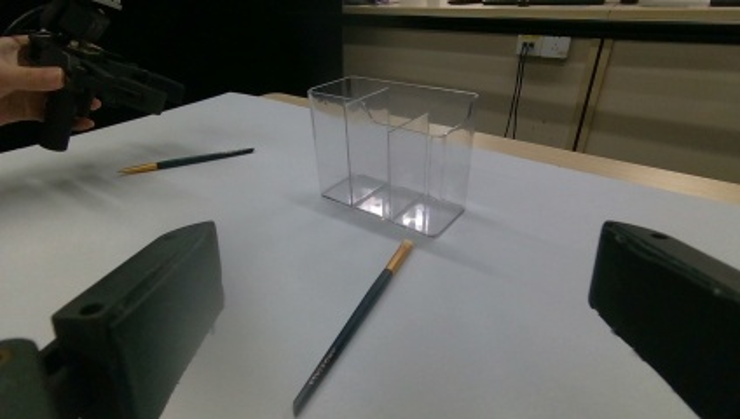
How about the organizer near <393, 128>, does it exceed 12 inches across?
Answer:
no
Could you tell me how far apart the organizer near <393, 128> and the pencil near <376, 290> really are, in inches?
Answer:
approximately 4.5 inches
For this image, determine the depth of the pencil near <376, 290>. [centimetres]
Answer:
approximately 24.6 centimetres
